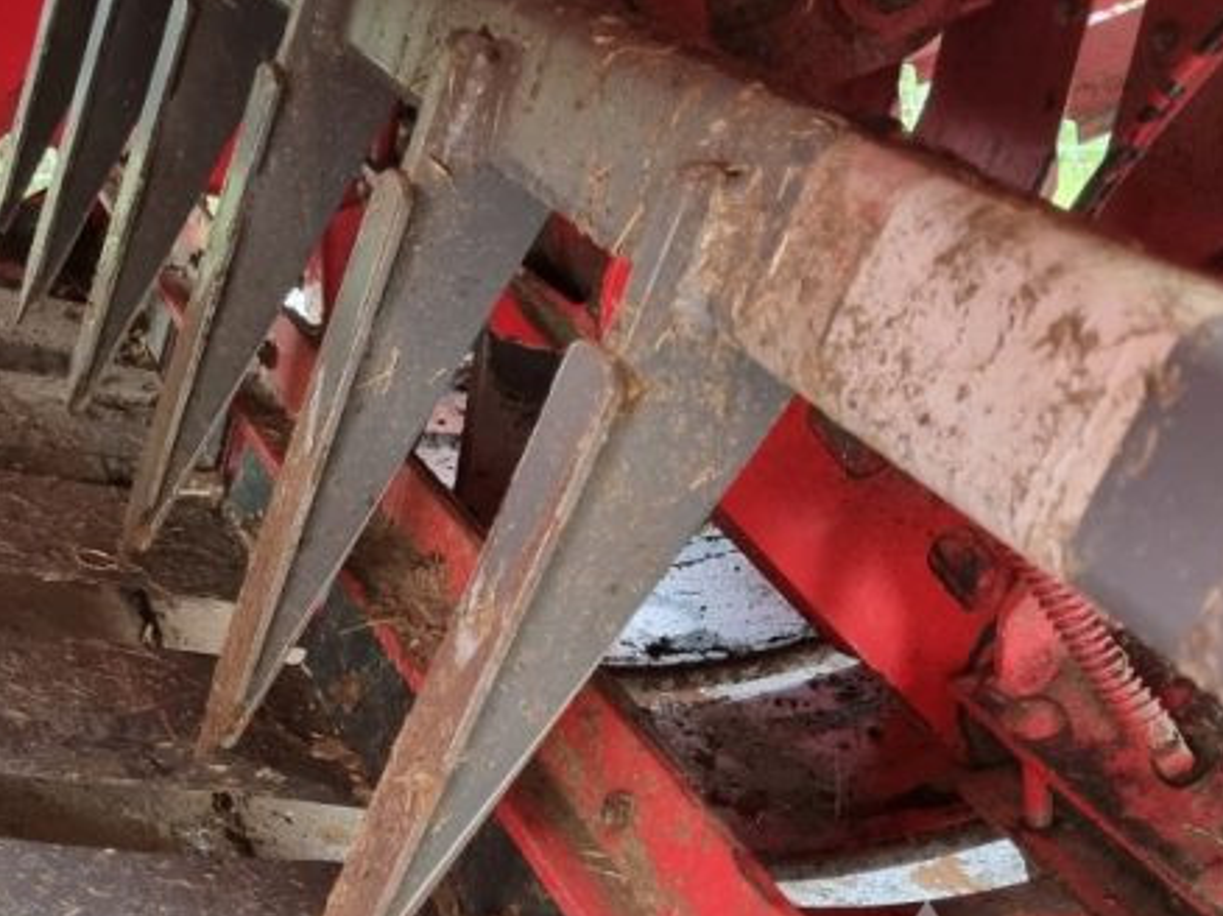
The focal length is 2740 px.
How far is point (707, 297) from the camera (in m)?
0.780
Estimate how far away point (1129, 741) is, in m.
1.014
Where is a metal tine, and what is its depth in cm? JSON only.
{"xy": [551, 599], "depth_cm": 84.4}
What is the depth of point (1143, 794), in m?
1.011
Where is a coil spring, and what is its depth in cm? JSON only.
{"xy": [1112, 674], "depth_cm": 100.0}
